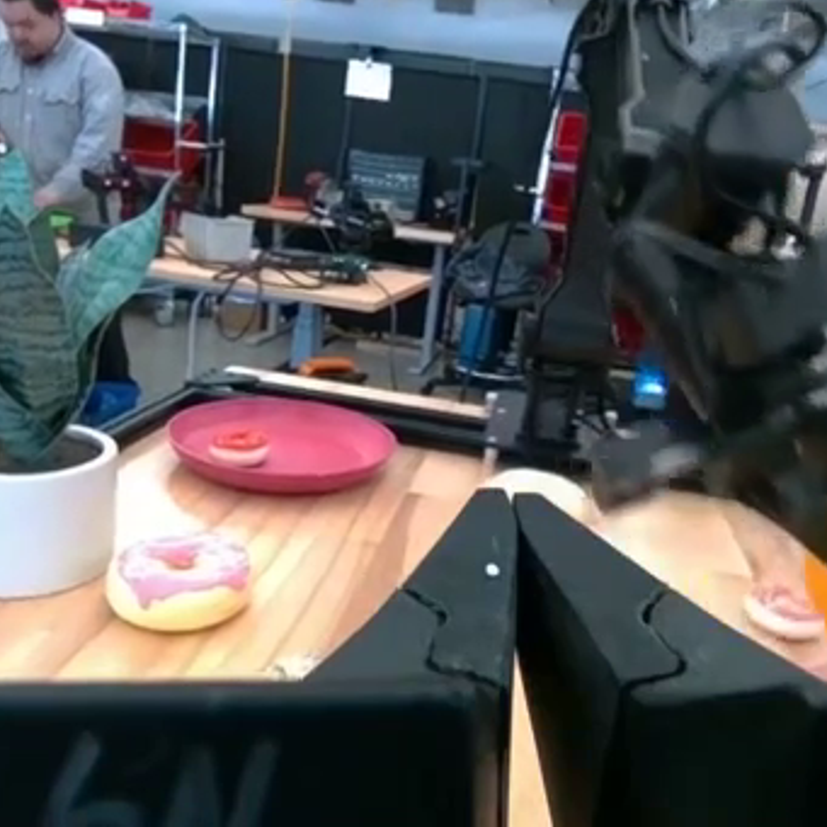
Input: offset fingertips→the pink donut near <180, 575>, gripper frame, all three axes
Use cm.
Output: 15.7 centimetres left; 18.6 centimetres down; 27.9 centimetres forward
